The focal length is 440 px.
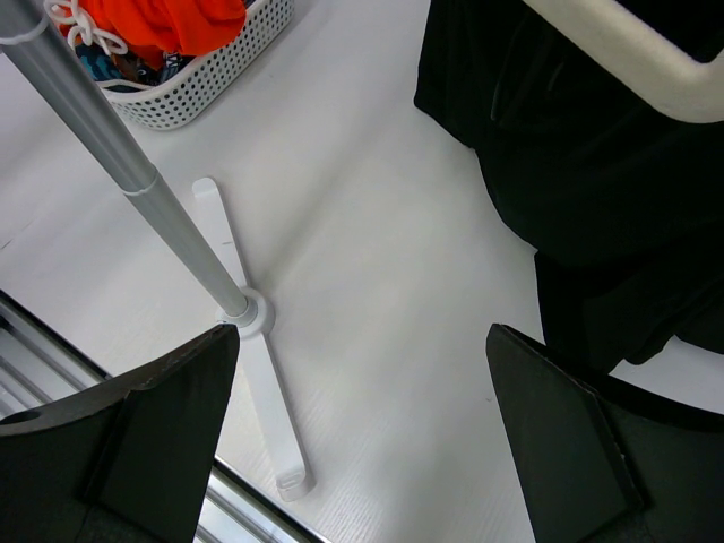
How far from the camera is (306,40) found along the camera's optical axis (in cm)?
65.1

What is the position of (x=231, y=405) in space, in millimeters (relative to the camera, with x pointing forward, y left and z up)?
(449, 137, -131)

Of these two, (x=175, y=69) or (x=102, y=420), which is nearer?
(x=102, y=420)

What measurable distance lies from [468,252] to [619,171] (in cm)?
25.0

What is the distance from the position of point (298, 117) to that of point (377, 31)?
192 mm

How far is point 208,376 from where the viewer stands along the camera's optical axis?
122 millimetres

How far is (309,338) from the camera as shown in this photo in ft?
1.548

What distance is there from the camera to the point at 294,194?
0.546 m

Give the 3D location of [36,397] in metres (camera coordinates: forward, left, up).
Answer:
(0.462, 0.348, -0.128)

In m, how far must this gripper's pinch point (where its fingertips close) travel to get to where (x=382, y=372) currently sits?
0.316

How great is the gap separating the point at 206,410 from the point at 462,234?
0.429m

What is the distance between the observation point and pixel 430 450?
1.385ft

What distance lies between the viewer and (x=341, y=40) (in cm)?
64.7

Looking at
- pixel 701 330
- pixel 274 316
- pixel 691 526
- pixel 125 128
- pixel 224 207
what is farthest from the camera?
pixel 224 207

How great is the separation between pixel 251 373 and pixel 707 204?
388 mm

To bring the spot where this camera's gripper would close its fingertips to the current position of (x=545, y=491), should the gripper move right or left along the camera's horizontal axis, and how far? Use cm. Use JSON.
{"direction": "right", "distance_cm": 4.4}

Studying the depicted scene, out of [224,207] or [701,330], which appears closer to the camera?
[701,330]

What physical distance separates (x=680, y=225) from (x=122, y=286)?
52.8 cm

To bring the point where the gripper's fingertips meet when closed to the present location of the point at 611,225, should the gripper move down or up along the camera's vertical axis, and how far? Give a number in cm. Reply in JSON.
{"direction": "up", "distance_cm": 5.3}

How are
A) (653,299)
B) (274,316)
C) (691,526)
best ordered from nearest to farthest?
(691,526) < (653,299) < (274,316)

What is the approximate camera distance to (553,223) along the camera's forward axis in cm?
35.0

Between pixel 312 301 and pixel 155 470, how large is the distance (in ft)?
1.305

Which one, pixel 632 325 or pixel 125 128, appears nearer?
pixel 125 128

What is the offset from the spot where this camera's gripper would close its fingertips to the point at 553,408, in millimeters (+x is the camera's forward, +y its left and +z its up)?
(-50, -44, -11)

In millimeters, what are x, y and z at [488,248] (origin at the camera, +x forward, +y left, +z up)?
(503, -138, 32)

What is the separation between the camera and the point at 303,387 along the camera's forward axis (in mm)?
452

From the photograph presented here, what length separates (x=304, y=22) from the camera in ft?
2.187
